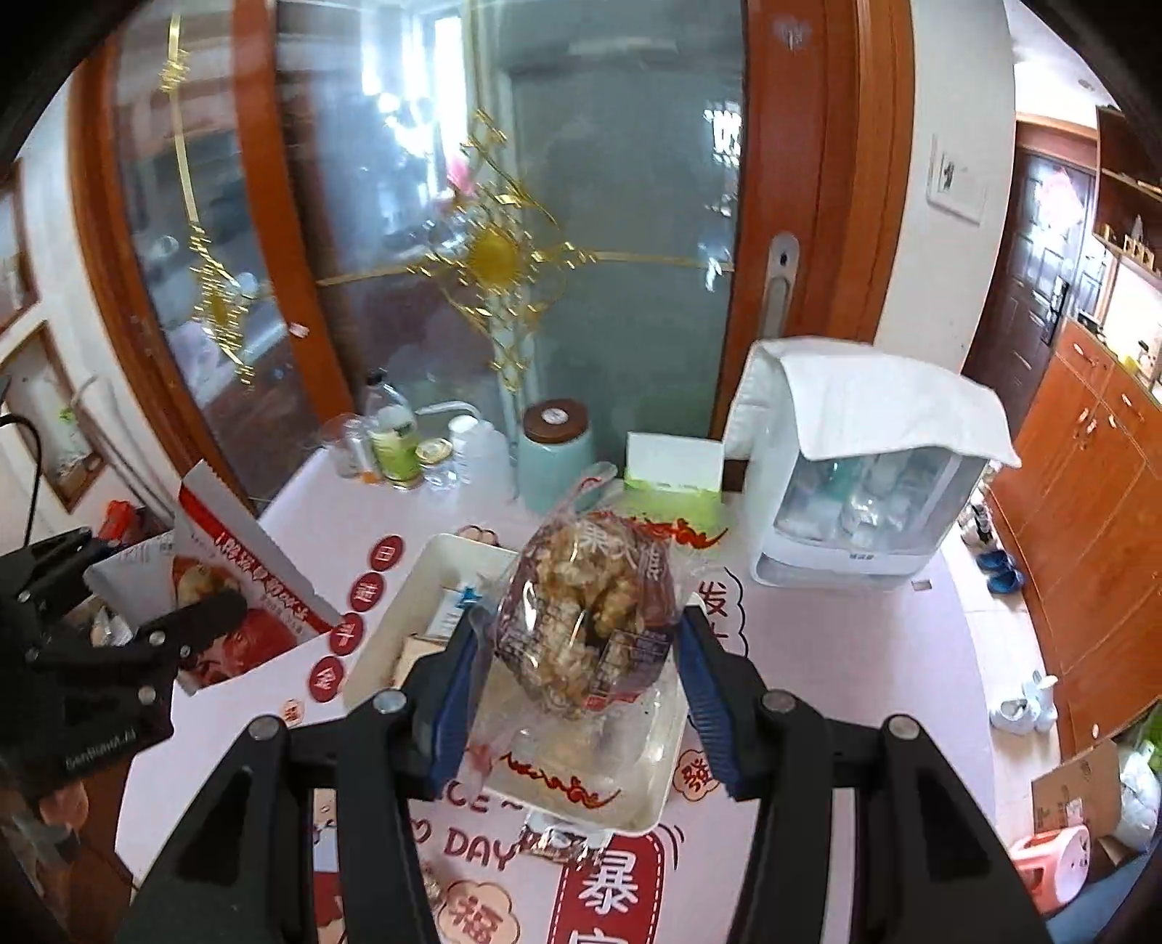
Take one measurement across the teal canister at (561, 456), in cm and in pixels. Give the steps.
Actual span ≈ 9.9 cm
Endpoints: (517, 456), (595, 456)
Span in the image = 595 - 517 = 78 px
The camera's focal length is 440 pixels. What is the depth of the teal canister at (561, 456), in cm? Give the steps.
Depth = focal length · actual span / span in the image = 440 · 9.9 / 78 = 55.8 cm
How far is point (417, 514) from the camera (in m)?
0.626
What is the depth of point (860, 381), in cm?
32.8
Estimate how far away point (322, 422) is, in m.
0.703
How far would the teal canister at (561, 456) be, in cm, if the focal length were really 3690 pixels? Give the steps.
Depth = focal length · actual span / span in the image = 3690 · 9.9 / 78 = 468.3 cm
